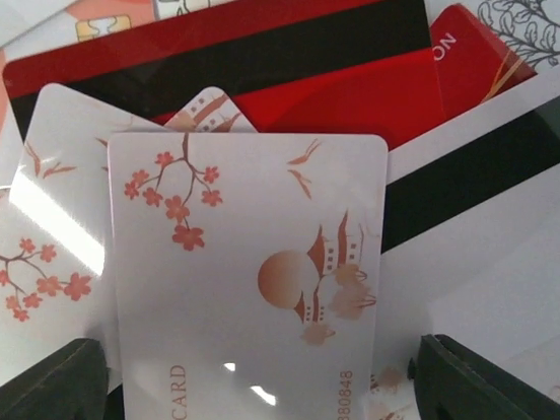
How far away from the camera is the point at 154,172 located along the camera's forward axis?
8.8cm

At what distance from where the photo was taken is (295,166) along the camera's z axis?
0.291 ft

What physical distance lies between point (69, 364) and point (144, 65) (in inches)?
2.34

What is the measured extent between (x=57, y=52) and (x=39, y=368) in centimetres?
6.1

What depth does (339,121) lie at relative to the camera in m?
0.089

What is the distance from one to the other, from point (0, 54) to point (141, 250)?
0.049 meters

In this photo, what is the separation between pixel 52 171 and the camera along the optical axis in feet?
0.288

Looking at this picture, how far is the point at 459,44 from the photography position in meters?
0.089

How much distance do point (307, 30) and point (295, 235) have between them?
4.1cm

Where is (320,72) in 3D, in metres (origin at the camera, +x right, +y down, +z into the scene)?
(0.008, -0.027, 0.087)

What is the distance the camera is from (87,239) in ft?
0.297

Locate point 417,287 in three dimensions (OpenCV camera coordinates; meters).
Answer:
(0.029, 0.016, 0.094)

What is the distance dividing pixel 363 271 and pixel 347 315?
1.0 centimetres

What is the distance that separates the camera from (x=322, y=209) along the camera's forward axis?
90 mm

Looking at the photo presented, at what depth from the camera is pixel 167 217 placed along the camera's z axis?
0.295 feet

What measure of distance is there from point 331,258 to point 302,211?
0.038 feet

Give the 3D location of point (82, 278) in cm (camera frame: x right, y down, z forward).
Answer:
(-4.3, 1.5, 9.2)

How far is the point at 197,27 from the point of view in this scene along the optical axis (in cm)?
8.5
